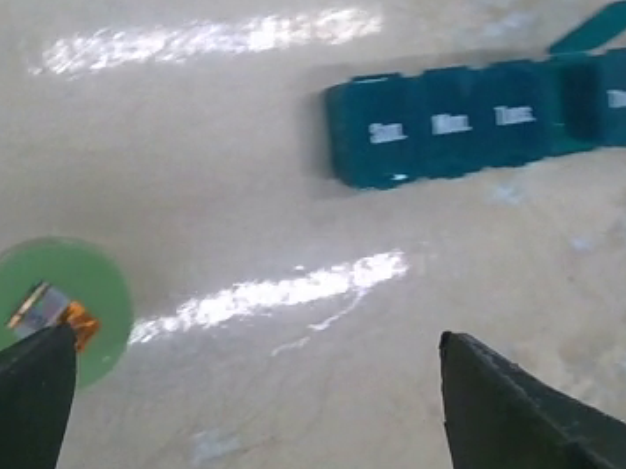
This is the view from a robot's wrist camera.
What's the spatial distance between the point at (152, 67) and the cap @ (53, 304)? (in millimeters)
about 86 mm
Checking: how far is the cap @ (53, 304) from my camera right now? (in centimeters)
about 21.3 cm
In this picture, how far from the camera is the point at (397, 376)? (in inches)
about 11.2 in
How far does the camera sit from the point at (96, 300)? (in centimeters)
about 21.8 cm
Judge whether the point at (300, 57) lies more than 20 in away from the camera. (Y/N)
N
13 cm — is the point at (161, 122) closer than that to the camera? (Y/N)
N
